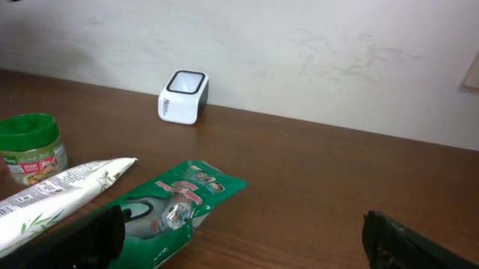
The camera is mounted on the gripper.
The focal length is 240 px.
range to the green-lidded jar from gripper tips: 34 cm
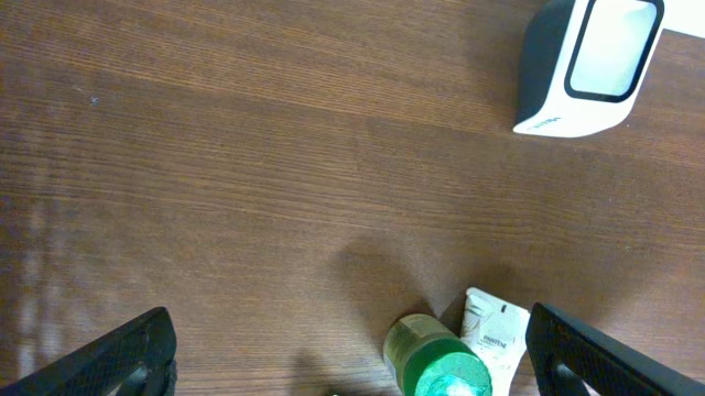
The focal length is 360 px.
range to the green-lidded jar from gripper tips: 21 cm
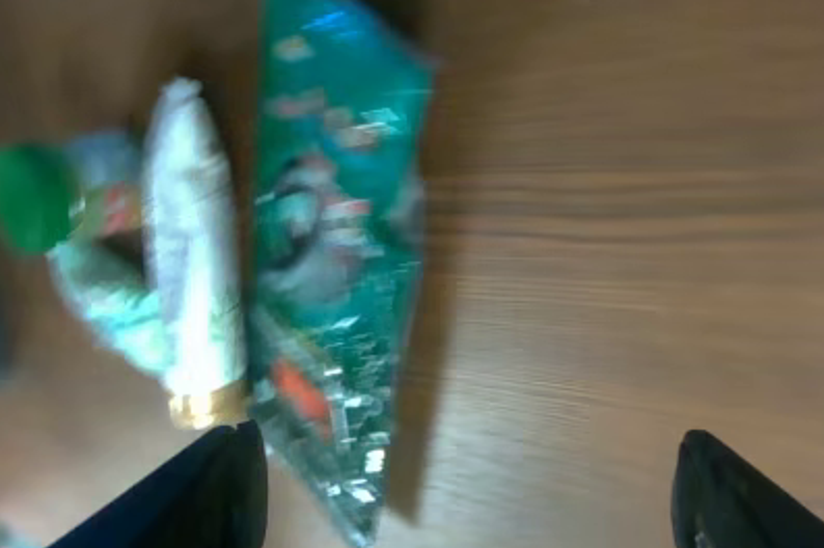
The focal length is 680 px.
range to the green-lidded jar at (x=63, y=194) from gripper tips: 38 cm
